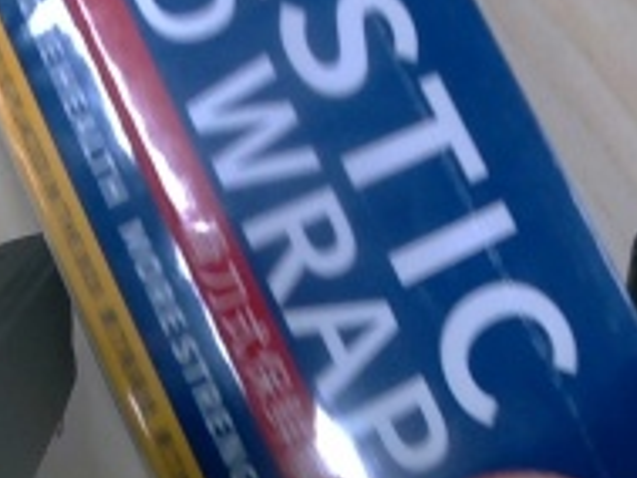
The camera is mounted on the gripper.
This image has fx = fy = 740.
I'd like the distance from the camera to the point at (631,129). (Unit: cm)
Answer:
The depth is 13.1 cm.
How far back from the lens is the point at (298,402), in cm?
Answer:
That's 6.6 cm.
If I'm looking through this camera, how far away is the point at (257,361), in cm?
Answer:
About 6.5 cm from the camera.
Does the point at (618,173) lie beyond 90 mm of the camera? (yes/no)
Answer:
yes
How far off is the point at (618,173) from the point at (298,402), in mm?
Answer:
Roughly 87 mm.
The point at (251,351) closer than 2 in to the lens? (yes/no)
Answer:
no
